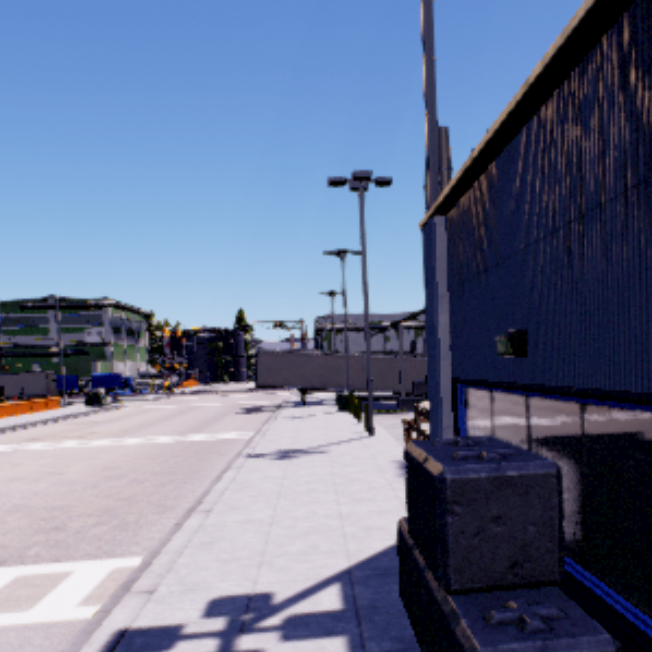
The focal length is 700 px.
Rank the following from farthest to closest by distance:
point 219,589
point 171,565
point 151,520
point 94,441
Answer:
point 94,441
point 151,520
point 171,565
point 219,589

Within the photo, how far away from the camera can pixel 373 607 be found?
766 centimetres

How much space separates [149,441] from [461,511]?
95.1 ft

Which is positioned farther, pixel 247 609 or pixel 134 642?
pixel 247 609

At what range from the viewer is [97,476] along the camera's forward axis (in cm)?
2189

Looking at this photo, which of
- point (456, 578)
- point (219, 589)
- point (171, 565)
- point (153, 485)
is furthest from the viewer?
point (153, 485)

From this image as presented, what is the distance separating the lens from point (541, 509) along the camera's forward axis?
5.03 m

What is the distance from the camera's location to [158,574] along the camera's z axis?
9.62 meters

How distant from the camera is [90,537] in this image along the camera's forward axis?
13517 millimetres

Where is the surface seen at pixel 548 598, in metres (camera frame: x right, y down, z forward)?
(1.65, 2.04, 4.80)

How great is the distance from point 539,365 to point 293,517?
25.4 feet

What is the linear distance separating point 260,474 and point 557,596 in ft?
46.9

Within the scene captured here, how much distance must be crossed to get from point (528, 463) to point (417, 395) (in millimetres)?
37960

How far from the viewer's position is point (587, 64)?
16.9 feet

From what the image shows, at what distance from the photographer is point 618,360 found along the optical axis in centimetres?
459

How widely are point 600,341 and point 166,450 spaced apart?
25265 mm

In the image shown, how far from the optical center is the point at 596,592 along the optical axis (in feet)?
16.3

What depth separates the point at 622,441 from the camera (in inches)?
188

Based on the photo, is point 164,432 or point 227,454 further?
point 164,432

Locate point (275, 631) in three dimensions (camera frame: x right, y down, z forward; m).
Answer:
(-0.52, 3.26, 7.18)

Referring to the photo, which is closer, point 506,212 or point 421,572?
point 421,572

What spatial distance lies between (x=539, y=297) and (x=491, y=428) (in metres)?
2.69

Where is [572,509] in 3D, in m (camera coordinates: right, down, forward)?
(2.18, 1.63, 5.78)
